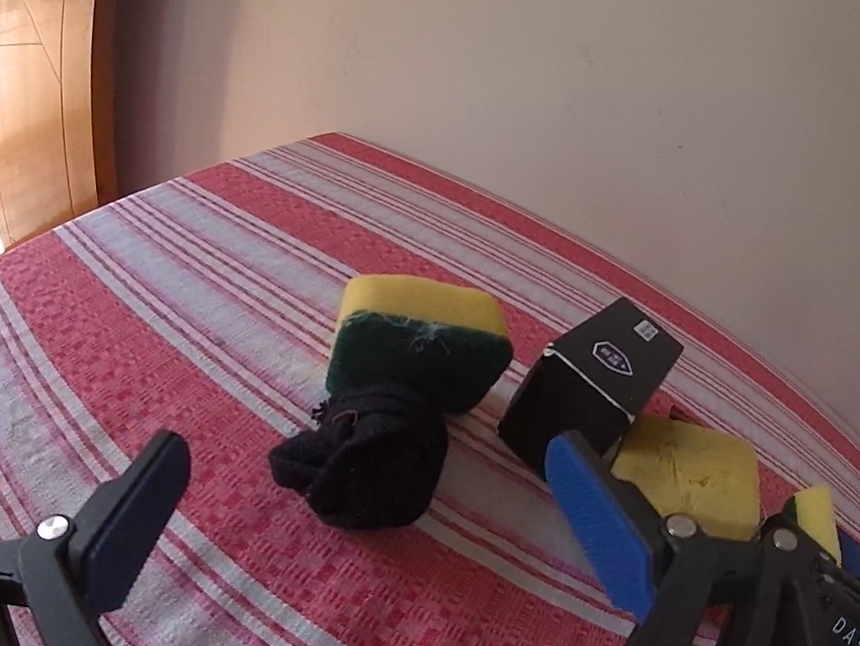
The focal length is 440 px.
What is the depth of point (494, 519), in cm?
15.3
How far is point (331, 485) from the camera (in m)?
0.119
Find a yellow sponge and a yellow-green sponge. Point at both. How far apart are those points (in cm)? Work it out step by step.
Yellow sponge: at (694, 470), depth ~ 12.4 cm
Yellow-green sponge: at (432, 336), depth ~ 15.0 cm
Offset across the image ~ 11.6 cm
Depth offset = 15.0 - 12.4 = 2.6 cm
Distance = sqrt(offset across the image**2 + depth offset**2) = sqrt(11.6**2 + 2.6**2) = 11.9 cm
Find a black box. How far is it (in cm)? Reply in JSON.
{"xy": [592, 381], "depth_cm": 14.6}
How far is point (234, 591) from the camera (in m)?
0.114
